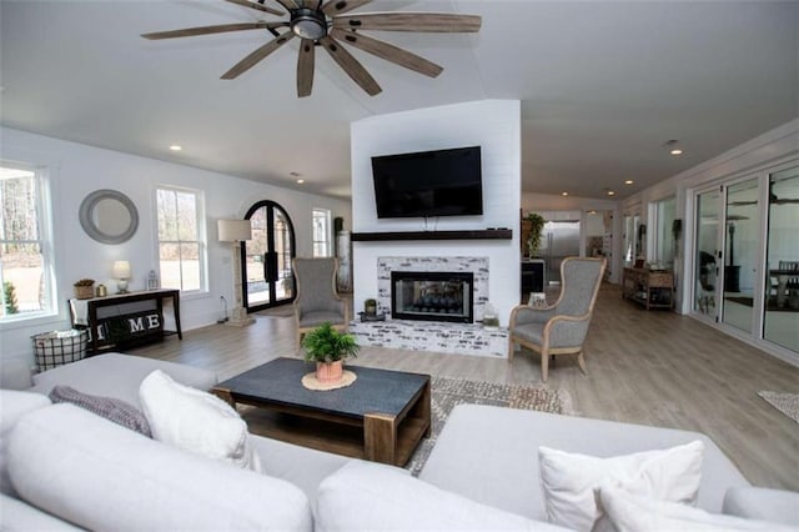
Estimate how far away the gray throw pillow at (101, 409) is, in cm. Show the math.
Endpoints: (51, 389), (148, 424)
Physical size ≈ 34.3 cm
Size in pixels = sqrt((148 - 51)^2 + (424 - 389)^2) = 103 px
Focal length ≈ 370 px
Distance = focal length * physical size / size in pixels = 370 * 34.3 / 103 = 123.2 cm
